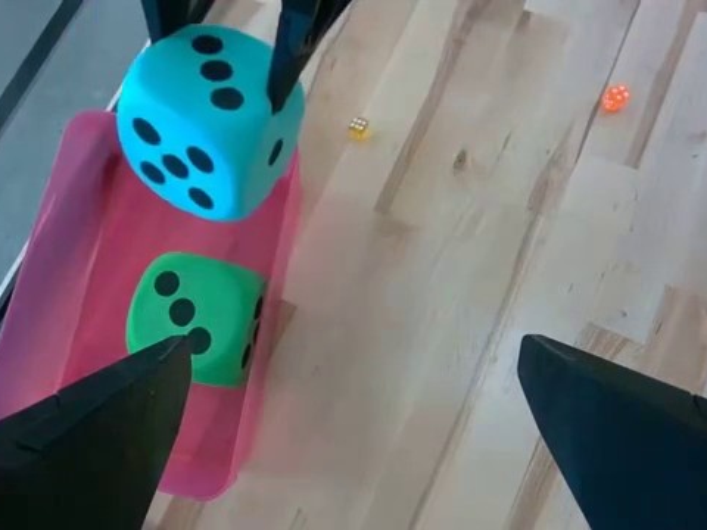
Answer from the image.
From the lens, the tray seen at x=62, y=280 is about 37 centimeters away.
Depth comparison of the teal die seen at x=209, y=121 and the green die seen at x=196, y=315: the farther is the green die.
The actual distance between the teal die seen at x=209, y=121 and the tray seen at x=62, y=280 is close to 24 centimeters.
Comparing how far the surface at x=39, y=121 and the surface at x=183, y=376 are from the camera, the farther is the surface at x=39, y=121.
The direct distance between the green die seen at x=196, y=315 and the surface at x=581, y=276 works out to 28 centimeters.
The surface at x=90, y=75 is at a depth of 149 centimeters.
